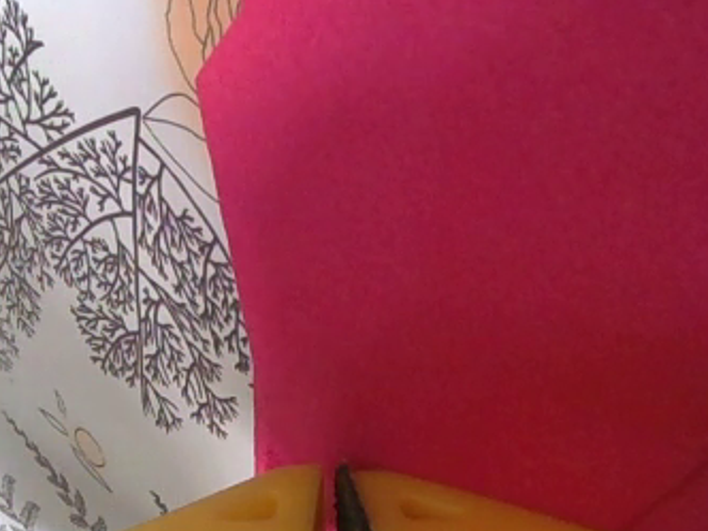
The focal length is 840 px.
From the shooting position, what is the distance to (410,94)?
0.067 meters

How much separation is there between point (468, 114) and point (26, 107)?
0.217 ft

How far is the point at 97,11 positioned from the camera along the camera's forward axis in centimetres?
8.8

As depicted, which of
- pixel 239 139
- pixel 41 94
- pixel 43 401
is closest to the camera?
pixel 239 139

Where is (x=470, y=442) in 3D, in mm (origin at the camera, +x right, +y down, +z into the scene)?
(11, 16, 81)

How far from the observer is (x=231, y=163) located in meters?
0.084

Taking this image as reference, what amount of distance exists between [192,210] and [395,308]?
0.028 m

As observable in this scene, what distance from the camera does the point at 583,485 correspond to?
7.4 cm

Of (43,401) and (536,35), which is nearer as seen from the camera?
(536,35)

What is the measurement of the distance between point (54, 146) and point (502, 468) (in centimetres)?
6.7

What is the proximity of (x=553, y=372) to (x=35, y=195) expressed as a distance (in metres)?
0.077

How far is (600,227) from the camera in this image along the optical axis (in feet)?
0.204

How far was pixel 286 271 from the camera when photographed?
86 mm

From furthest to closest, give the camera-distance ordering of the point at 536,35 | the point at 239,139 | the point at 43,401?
the point at 43,401 → the point at 239,139 → the point at 536,35

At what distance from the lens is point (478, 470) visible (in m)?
0.082

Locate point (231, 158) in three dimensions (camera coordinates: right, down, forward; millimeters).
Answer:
(-12, -11, 84)

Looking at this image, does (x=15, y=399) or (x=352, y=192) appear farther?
(x=15, y=399)

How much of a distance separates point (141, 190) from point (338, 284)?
0.099 ft

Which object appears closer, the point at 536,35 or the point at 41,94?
the point at 536,35

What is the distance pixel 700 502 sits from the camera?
0.068 metres

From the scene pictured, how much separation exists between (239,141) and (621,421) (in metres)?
0.043

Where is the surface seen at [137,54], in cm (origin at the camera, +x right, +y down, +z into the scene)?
(-2.3, -2.3, 8.7)

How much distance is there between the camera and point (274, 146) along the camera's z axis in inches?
3.12
